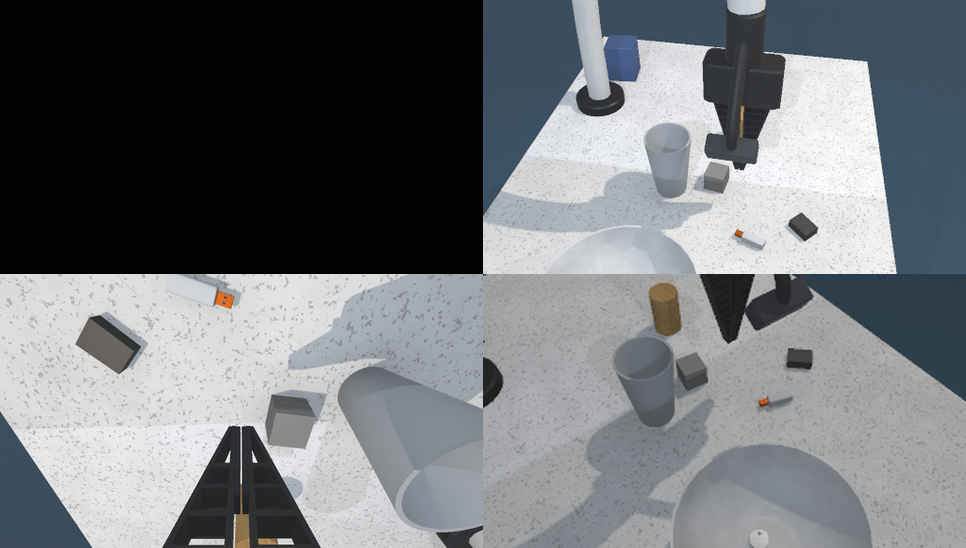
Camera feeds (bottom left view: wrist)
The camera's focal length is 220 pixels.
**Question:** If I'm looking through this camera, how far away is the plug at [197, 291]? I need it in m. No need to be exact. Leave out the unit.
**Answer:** 0.15

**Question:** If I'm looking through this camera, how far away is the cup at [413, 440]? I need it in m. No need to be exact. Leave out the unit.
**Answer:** 0.11

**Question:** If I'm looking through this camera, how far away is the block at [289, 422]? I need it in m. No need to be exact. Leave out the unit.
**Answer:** 0.17

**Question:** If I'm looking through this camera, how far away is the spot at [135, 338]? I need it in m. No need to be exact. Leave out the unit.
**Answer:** 0.17

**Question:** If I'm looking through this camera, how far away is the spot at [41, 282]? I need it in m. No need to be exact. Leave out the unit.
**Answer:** 0.15

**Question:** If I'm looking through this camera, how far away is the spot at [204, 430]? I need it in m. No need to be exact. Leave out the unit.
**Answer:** 0.22

